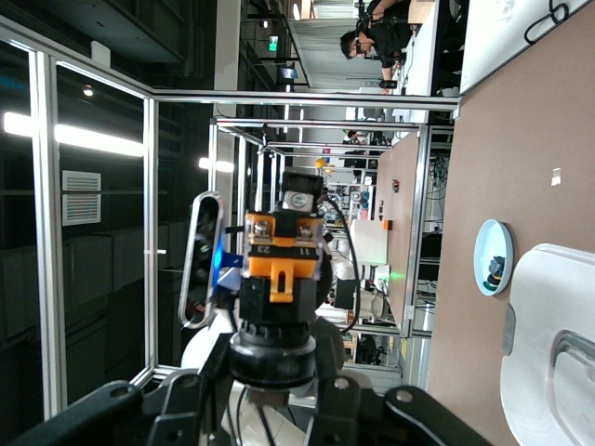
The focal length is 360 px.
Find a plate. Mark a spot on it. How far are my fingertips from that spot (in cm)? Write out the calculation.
Where the fingertips would meet: pixel (276, 355), depth ≈ 16.4 cm
Plate: pixel (495, 253), depth ≈ 81.3 cm
Ahead = object depth − fingertip depth = 81.3 − 16.4 = 64.9 cm
Right of the fingertips ≈ 45.4 cm
Down from the fingertips ≈ 0.6 cm
Total distance = √(ahead² + right² + down²) = √(64.9² + 45.4² + 0.6²) = 79.2 cm
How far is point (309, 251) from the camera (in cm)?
13.5
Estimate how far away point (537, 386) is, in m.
0.360
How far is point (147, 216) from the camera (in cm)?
142.9
